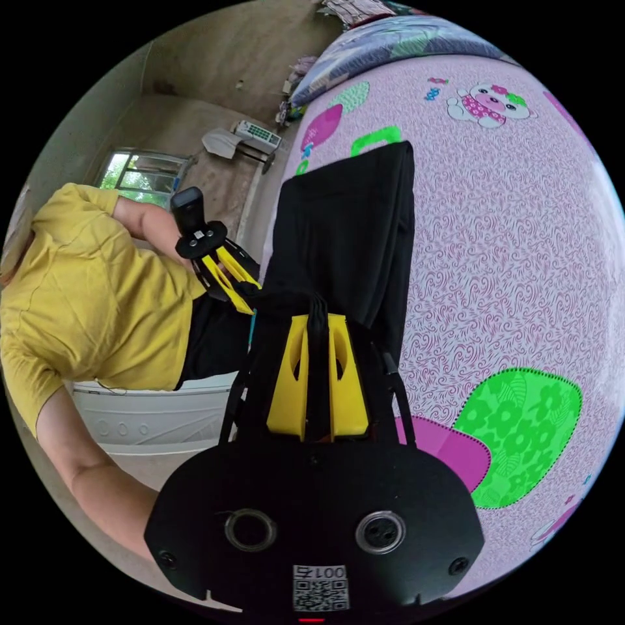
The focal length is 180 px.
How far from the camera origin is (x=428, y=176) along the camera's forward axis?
179 millimetres

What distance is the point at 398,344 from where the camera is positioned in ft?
0.688

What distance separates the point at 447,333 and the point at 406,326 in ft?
0.177

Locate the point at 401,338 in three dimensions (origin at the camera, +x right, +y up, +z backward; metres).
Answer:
(0.110, -0.023, -0.210)

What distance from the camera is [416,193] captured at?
7.78 inches

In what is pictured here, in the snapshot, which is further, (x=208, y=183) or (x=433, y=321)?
(x=208, y=183)

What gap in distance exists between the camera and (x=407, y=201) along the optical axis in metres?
0.198

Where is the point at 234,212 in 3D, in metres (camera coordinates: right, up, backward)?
(-1.304, 1.783, -2.576)

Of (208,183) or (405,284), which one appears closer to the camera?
(405,284)

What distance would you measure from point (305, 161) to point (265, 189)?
263.0cm

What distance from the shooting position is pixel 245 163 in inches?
91.50

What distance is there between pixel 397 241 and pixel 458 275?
86 mm

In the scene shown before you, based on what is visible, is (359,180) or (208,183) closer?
(359,180)

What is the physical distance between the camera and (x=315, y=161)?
36.3cm

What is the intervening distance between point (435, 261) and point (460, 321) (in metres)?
0.079

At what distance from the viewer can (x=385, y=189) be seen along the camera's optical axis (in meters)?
0.193

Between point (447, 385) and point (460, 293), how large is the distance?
0.348 ft

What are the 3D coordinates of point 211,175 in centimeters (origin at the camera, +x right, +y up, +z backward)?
(-162.5, 233.2, -213.7)

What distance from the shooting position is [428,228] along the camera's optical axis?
192 mm

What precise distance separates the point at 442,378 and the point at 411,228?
0.194 metres

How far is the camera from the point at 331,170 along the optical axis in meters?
0.249
